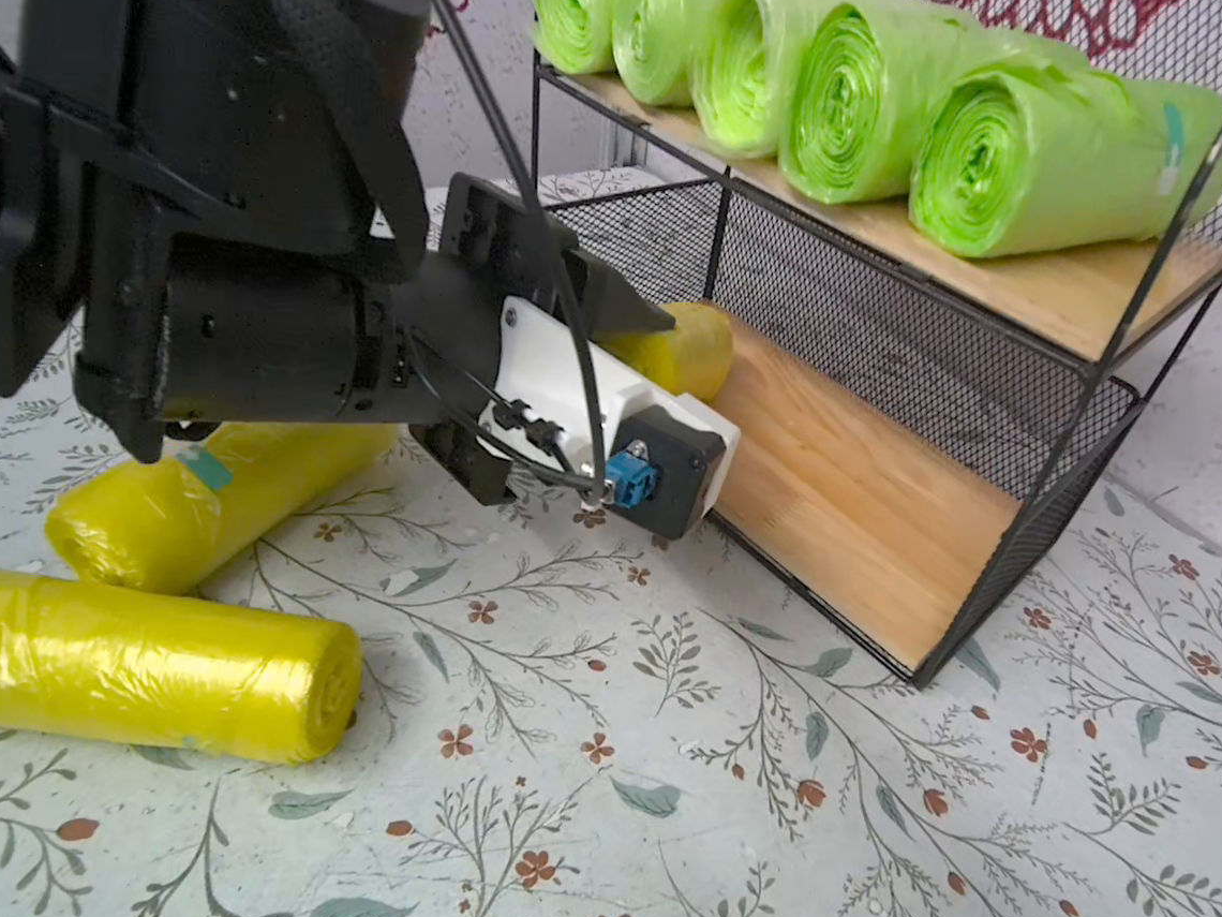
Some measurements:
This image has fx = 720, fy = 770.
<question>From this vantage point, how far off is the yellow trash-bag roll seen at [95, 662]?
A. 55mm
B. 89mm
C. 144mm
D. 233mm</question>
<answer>D</answer>
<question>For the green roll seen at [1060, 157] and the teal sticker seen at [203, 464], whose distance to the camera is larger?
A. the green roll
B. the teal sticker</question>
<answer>B</answer>
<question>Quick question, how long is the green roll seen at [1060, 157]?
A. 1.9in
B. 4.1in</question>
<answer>B</answer>
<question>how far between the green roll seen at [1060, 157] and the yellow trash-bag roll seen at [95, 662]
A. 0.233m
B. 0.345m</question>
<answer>B</answer>
